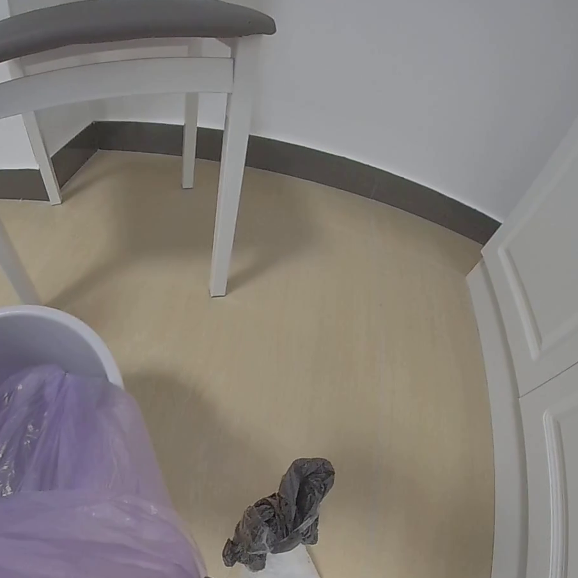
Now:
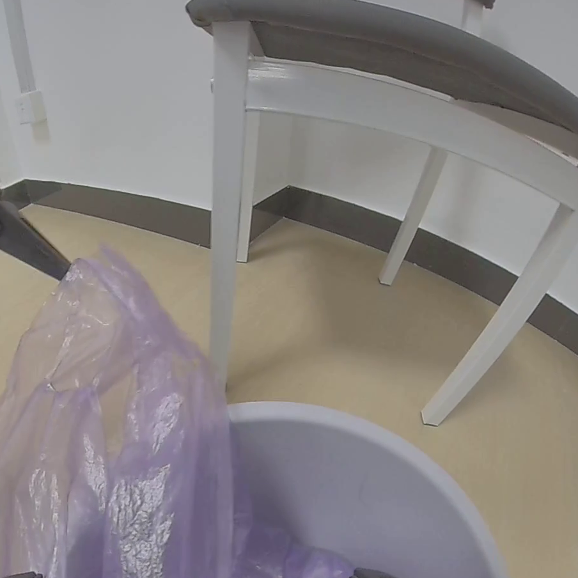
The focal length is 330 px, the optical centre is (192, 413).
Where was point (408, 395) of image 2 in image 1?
[199, 277]
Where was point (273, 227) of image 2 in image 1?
[88, 161]
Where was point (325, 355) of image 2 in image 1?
[125, 264]
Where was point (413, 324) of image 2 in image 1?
[211, 217]
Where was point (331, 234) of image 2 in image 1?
[142, 154]
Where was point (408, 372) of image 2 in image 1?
[200, 259]
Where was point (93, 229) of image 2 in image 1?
out of view
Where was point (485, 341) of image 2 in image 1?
[219, 218]
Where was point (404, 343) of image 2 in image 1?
[199, 235]
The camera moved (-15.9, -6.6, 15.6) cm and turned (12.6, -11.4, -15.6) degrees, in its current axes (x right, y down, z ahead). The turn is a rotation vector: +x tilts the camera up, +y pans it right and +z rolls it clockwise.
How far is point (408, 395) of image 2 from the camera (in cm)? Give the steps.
Match in image 1: (199, 277)
Lens distortion: too large to triangulate
Depth ~ 47.0 cm
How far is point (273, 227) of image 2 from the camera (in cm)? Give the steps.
Match in image 1: (88, 161)
Lens distortion: too large to triangulate
Depth ~ 77.8 cm
